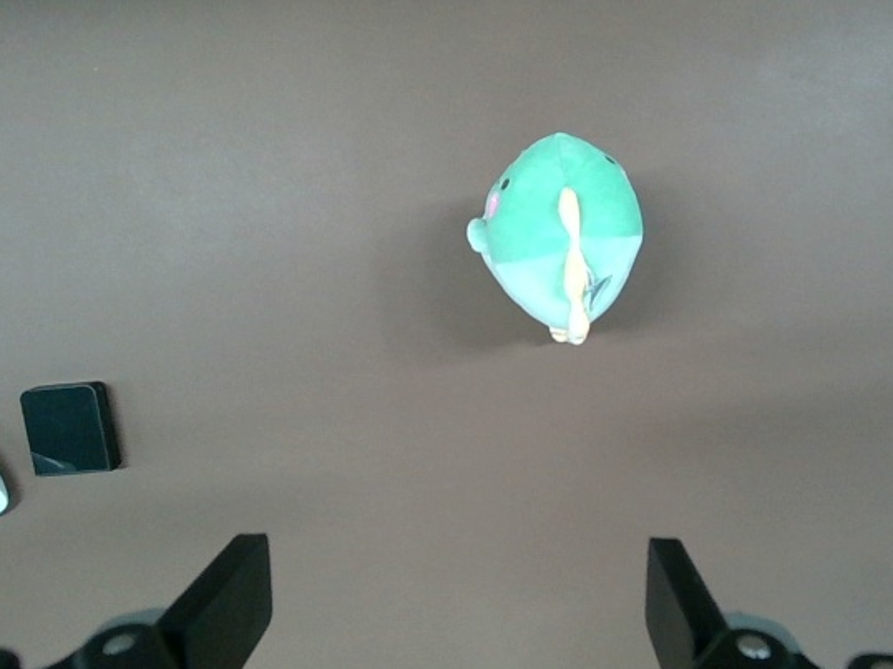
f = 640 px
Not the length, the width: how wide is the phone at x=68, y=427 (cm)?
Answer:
~7.8cm
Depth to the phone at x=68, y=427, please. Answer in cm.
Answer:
~58.6cm
